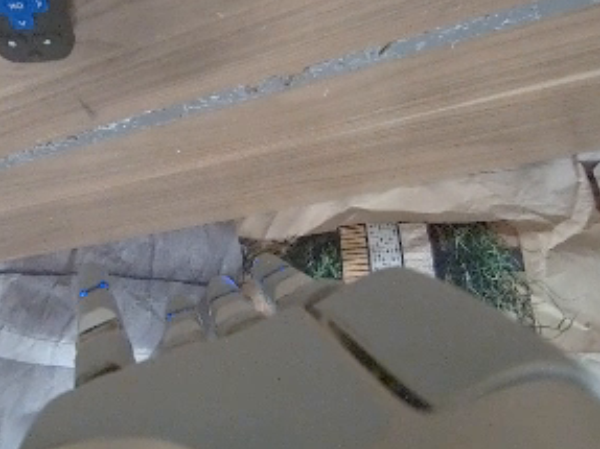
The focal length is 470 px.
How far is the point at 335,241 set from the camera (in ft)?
1.806

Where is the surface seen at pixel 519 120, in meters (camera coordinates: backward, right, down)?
(-0.454, 0.169, -0.079)

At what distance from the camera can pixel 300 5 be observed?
25.8 cm

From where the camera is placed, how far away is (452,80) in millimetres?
366

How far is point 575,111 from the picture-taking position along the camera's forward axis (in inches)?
18.08

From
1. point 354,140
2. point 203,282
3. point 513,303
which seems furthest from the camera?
point 203,282

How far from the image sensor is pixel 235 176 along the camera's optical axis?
45.5 cm

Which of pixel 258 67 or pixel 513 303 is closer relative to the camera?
pixel 258 67

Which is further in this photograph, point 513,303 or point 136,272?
point 136,272

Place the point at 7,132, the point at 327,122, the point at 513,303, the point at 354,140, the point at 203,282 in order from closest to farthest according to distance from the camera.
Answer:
the point at 7,132
the point at 327,122
the point at 354,140
the point at 513,303
the point at 203,282

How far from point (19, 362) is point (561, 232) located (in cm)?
62.5

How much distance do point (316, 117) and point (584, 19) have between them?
15.7 centimetres

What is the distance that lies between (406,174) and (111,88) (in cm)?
33.2

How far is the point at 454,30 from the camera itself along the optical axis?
312mm

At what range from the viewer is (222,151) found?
1.306 feet

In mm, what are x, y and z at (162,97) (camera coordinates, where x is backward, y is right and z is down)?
(-304, -92, -79)

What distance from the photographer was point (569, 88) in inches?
16.35

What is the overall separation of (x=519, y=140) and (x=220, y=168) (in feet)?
0.876

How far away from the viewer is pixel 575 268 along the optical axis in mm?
521

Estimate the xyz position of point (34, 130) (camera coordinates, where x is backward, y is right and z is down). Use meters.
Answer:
(-0.304, -0.191, -0.064)

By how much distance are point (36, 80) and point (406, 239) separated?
398mm

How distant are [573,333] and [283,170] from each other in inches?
11.28

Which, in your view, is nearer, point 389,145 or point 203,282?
point 389,145
